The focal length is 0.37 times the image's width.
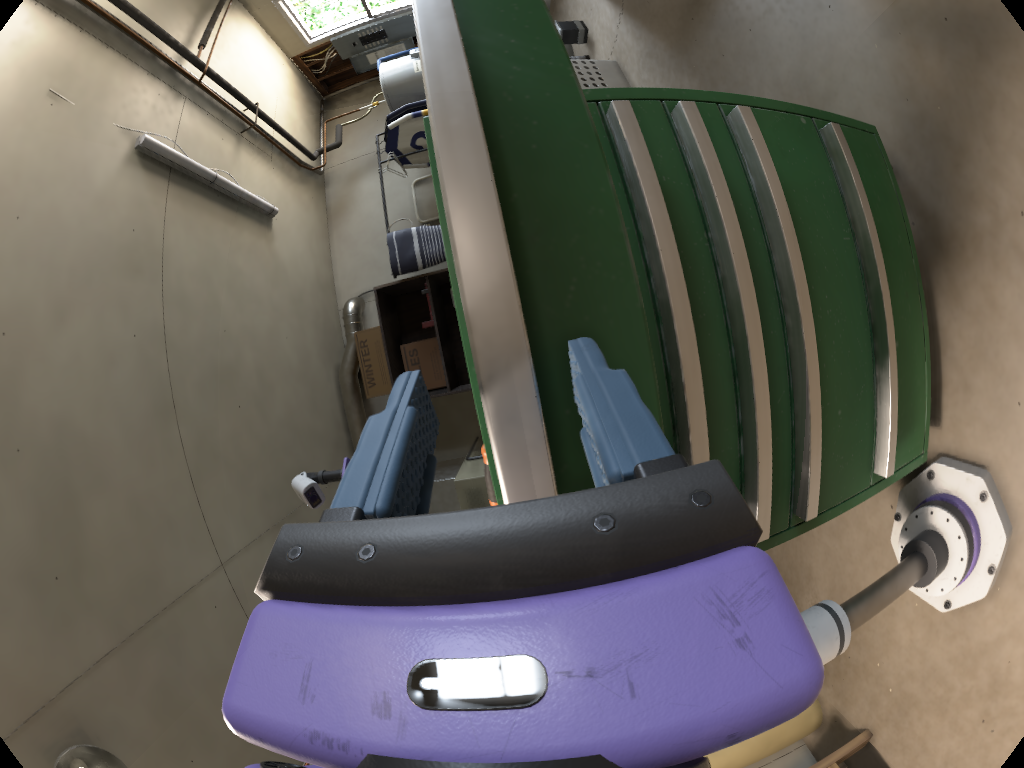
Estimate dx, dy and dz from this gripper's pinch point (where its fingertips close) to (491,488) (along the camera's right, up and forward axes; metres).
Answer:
(-0.023, -0.142, 0.342)

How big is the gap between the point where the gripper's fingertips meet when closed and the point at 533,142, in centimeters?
13.4

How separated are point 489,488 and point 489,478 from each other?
17 mm

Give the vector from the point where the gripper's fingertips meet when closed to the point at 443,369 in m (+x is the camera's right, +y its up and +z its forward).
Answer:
(-0.475, 0.102, 2.444)

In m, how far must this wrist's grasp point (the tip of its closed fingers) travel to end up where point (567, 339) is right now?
0.050

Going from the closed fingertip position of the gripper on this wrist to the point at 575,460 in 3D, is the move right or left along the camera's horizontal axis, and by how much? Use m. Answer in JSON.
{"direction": "right", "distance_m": 0.038}

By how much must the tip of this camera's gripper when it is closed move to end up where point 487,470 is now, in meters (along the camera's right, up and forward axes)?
(-0.028, -0.115, 0.335)

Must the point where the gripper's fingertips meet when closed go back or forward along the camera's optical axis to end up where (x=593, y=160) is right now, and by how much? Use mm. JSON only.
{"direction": "forward", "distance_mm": 21}

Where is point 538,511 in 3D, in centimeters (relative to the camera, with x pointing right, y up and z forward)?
(0.5, -2.3, 6.4)

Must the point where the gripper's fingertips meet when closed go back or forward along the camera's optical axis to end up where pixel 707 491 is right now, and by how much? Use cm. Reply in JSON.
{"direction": "back", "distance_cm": 9.5}

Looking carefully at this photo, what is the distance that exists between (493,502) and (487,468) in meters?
0.056

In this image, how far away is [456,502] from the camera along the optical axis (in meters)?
2.527

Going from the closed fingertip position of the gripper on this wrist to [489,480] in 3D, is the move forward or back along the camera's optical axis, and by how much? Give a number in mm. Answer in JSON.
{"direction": "forward", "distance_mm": 338}

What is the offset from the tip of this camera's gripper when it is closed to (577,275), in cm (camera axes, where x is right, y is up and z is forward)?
(3.8, 5.4, 2.7)

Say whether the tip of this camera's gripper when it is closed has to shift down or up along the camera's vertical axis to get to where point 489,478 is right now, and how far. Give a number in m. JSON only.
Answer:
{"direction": "down", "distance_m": 0.126}

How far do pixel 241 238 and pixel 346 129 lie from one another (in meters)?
1.964

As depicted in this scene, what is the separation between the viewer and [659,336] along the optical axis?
407 mm

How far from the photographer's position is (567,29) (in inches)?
67.09

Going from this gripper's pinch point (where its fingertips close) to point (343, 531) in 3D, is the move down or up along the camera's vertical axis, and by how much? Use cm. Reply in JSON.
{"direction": "down", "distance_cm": 3.0}

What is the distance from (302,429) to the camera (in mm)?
2178
